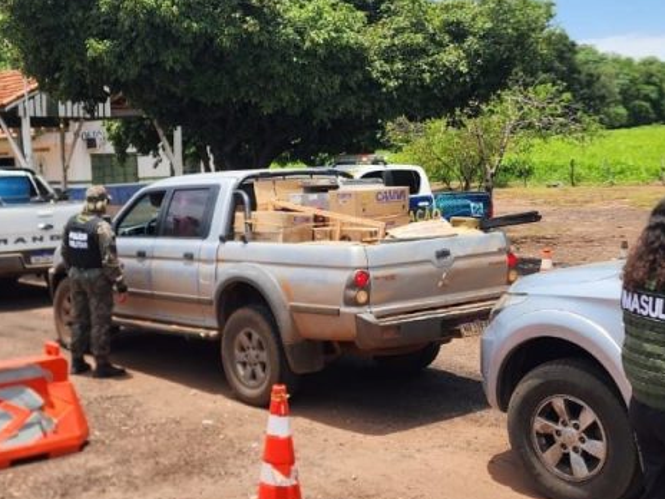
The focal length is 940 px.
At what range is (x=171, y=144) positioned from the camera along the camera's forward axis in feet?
60.5

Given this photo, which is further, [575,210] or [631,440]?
[575,210]

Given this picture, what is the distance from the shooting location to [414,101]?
1629cm

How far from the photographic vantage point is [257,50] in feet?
47.1

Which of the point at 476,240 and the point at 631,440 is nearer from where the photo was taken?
the point at 631,440

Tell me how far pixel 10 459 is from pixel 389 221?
11.5 ft

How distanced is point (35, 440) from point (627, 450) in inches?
144

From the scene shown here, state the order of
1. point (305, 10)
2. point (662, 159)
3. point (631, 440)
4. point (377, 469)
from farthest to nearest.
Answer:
point (662, 159), point (305, 10), point (377, 469), point (631, 440)

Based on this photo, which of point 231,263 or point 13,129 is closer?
point 231,263

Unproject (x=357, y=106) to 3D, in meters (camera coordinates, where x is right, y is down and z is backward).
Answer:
(0.42, -2.43, -15.90)

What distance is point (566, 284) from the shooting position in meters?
5.41

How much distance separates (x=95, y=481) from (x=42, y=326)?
5.83 meters

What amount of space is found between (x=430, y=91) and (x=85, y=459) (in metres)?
11.3

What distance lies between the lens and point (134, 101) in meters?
15.2

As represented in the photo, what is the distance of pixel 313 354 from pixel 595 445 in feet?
8.50

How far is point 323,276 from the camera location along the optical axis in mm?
6875

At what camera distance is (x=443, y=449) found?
6.44 meters

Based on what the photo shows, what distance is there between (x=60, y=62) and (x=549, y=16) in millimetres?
8300

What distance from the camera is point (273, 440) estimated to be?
15.1 feet

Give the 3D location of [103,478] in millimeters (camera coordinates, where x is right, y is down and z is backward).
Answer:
(-1423, 1416, -5802)

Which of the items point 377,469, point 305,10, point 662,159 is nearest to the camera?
point 377,469

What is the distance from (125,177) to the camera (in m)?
29.8

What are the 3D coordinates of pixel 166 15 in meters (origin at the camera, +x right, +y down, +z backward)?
(-2.41, -3.41, -13.42)
